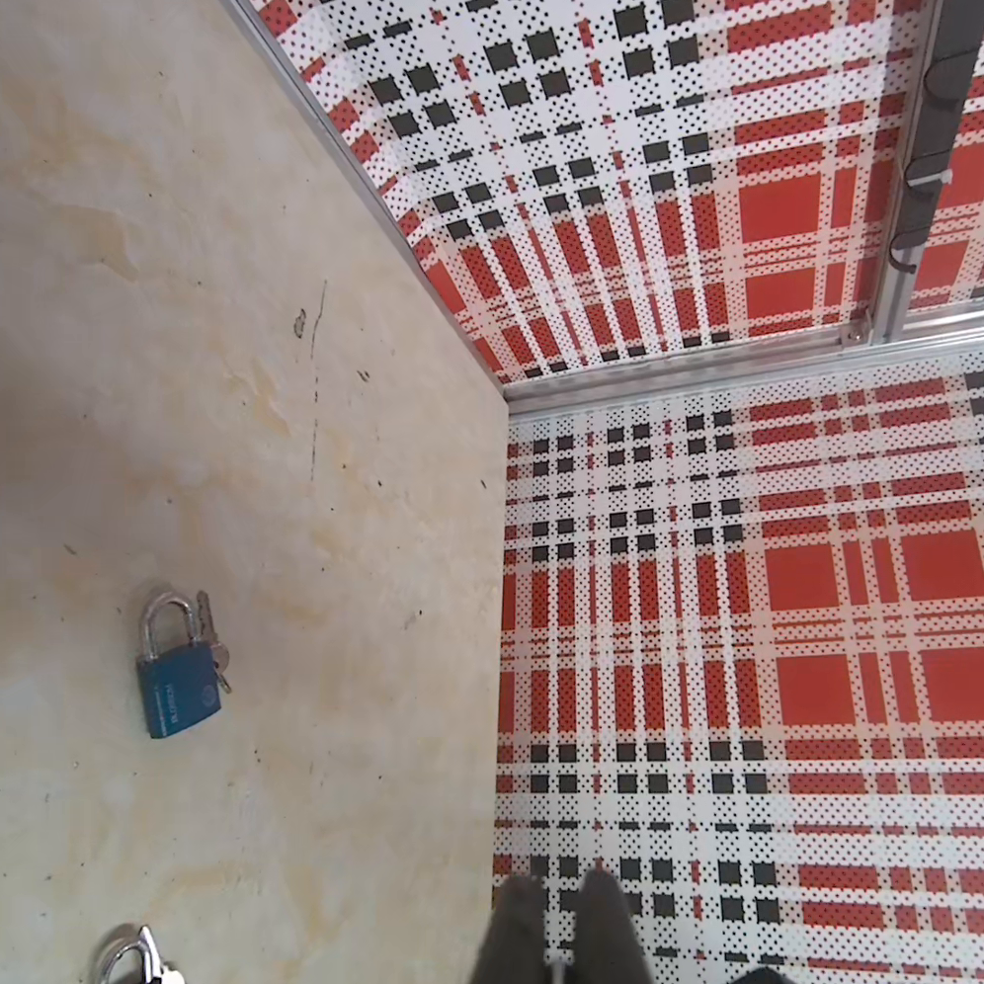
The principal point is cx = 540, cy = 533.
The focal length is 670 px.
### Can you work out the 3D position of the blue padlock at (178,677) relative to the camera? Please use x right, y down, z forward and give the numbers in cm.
-18.4, 6.5, 32.3

